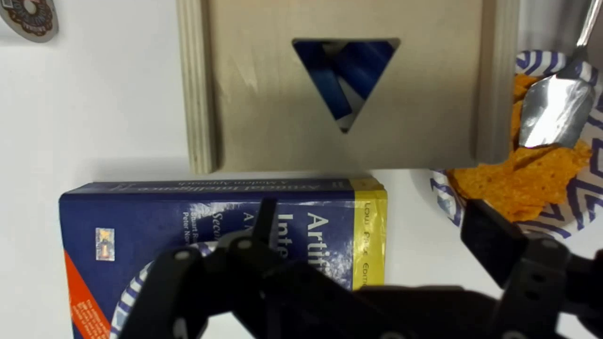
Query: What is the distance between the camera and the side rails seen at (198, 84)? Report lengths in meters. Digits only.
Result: 0.15
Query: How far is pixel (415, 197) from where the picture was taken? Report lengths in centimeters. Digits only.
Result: 29
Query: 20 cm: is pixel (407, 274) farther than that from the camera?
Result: Yes.
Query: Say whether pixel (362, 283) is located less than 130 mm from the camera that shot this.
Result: No.
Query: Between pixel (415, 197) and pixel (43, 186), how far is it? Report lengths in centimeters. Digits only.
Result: 31
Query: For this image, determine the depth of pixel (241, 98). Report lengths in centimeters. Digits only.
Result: 16
